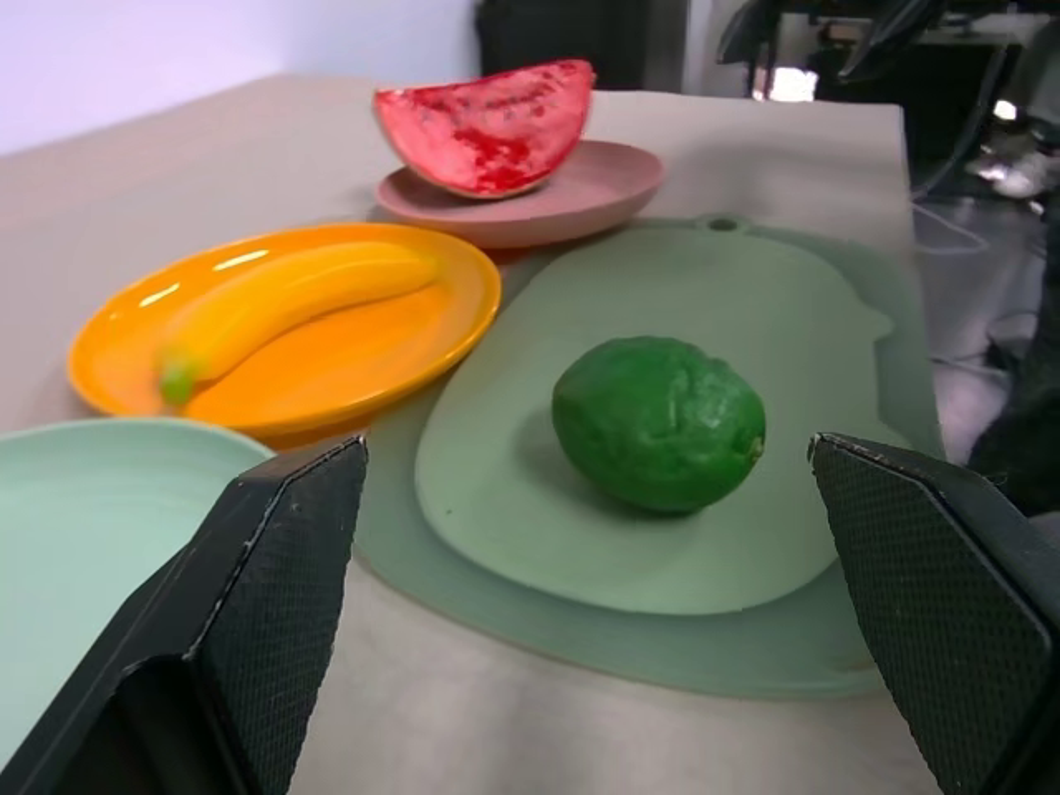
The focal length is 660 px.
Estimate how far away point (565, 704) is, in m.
0.167
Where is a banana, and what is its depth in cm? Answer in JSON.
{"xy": [289, 290], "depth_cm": 32.0}
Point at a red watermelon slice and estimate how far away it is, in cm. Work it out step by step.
Pixel: (491, 136)
Opposite edges: (397, 152), (586, 119)
Apparent size = √((586 - 397)² + (152 - 119)²) = 192 px
Real size ≈ 13.3 cm
Depth = focal length × real size / apparent size = 660 × 13.3 / 192 = 45.7 cm
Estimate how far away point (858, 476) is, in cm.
8.7
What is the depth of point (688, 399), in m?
0.190
